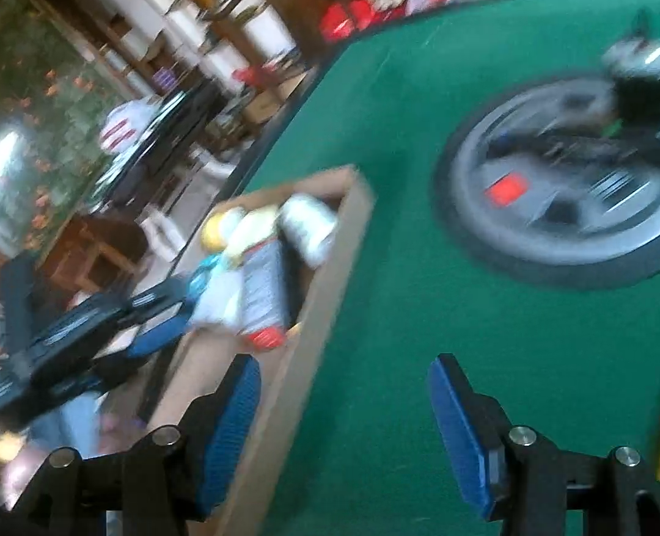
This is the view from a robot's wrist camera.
1. What's the camera depth reading for the surface at 247,258, in m?
0.308
2. how much behind the surface at 194,490 is the surface at 329,344
Report lengths in m.
0.187
3. Which of the surface at 36,149 and the surface at 134,58 is the camera farther from?
surface at 134,58
4. Which of the two, the surface at 557,360 or the surface at 294,452, is further from the camera?
surface at 294,452
5. Give an estimate of the distance between the surface at 36,149 and the surface at 557,360. Report lengths in m.
3.216
